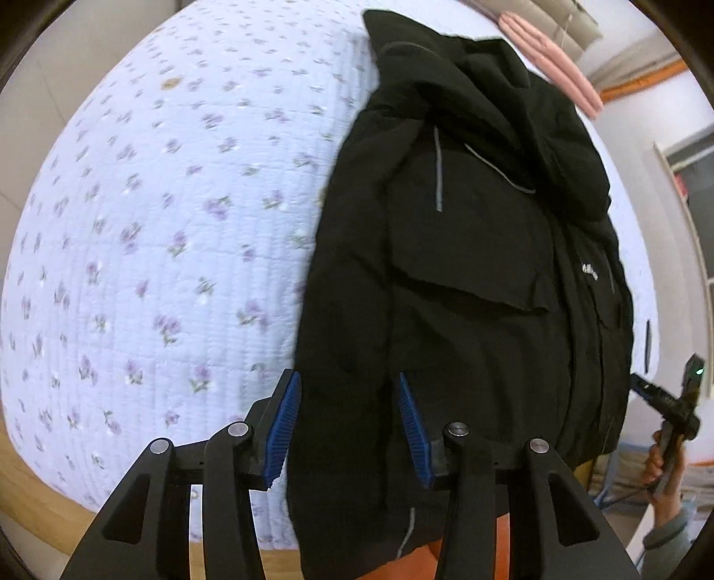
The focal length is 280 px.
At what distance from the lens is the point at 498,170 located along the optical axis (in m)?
0.225

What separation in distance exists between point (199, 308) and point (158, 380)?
0.167ft

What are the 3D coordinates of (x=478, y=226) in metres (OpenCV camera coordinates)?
(0.098, -0.060, 0.193)

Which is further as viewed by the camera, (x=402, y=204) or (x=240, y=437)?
(x=402, y=204)

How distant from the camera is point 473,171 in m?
0.209

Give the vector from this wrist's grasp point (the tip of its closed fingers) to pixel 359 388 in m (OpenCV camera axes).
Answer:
(0.004, 0.010, 0.010)

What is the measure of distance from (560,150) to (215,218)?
31.7 centimetres

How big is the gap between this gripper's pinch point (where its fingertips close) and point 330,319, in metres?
0.031

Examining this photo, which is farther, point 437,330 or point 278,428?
point 437,330

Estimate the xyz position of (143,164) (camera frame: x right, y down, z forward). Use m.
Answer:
(-0.151, -0.101, 0.138)

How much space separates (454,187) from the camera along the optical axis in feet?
0.641

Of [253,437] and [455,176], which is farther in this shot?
[455,176]

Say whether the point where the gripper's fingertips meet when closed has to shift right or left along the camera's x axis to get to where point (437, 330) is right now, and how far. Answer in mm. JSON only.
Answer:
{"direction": "right", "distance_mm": 51}

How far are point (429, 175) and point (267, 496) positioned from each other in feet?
0.826

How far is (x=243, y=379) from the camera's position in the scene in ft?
0.476

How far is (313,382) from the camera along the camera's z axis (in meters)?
0.140

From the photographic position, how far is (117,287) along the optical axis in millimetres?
125

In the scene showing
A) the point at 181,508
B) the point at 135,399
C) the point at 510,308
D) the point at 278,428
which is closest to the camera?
the point at 181,508

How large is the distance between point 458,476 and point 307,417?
0.097 m

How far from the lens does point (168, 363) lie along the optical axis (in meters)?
0.132

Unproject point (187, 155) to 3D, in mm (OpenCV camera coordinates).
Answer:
(-119, -107, 152)

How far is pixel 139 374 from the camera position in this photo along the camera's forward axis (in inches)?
4.90

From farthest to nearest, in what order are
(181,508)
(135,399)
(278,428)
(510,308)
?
(510,308)
(135,399)
(278,428)
(181,508)

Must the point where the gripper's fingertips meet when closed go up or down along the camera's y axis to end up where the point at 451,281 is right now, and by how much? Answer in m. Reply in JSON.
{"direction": "up", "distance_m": 0.049}

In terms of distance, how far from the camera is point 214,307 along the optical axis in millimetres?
147

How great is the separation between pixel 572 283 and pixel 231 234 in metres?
0.330

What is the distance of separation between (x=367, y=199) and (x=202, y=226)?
103mm
